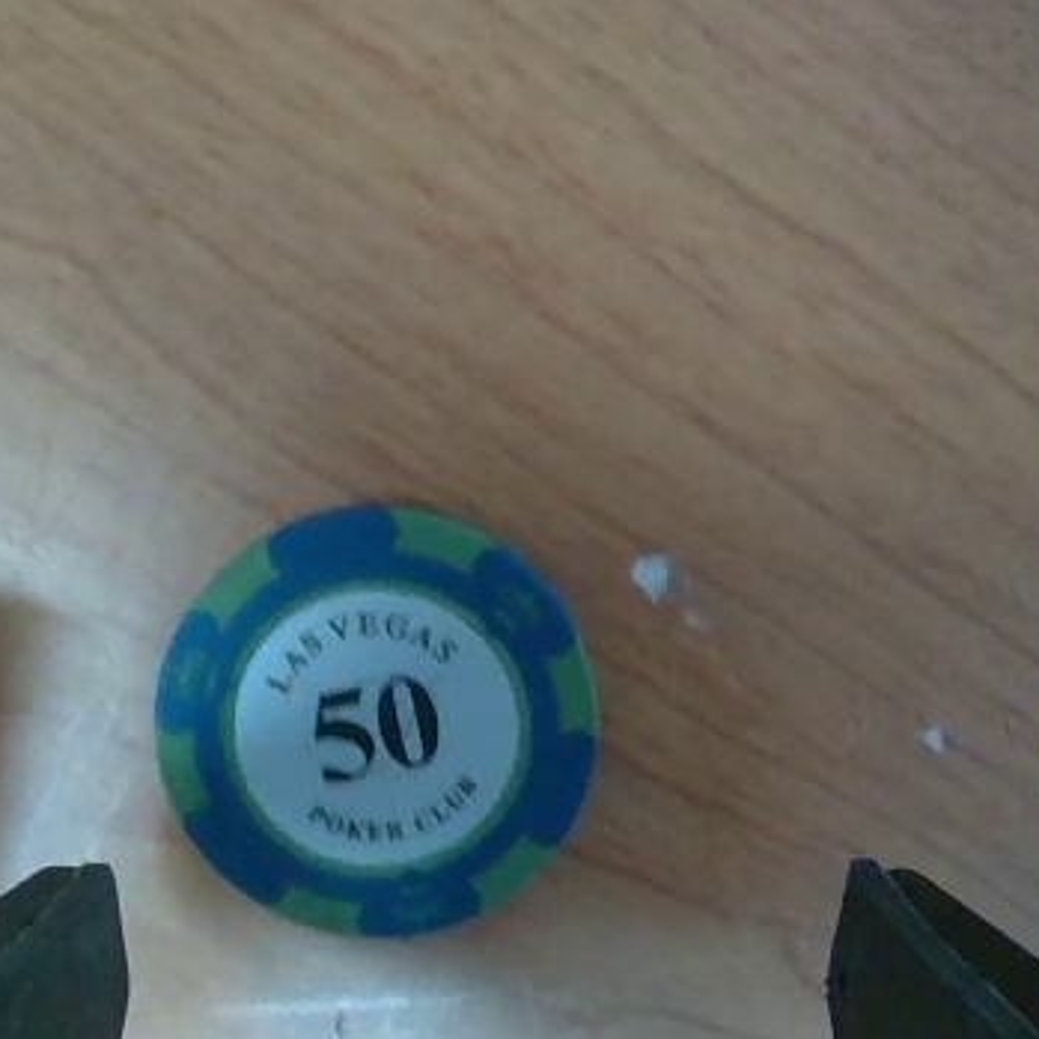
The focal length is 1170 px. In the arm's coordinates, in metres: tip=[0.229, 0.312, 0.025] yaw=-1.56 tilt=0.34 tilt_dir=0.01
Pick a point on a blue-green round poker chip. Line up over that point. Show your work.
Blue-green round poker chip: pixel (379, 713)
Going straight down, the gripper lands at: (476, 874)
Error right in the image ≈ -0.009 m
Error up in the image ≈ 0.015 m
Image right, in the arm's axes = (cos(yaw), sin(yaw)) = (cos(-1.56), sin(-1.56)) = (0.011, -1.000)
Image up, in the arm's axes = (-sin(yaw), cos(yaw)) = (1.000, 0.011)
Move = error right × image right + error up × image up = -0.009 × (0.011, -1.000) + 0.015 × (1.000, 0.011) = (0.015, 0.009) m
Target = tip + move = (0.229, 0.312) + (0.015, 0.009) = (0.244, 0.321) m
Length of the move = √(0.015² + 0.009²) = 0.017 m
Lined up before the move (within 0.02 m)? 0.017 < 0.02, so yes
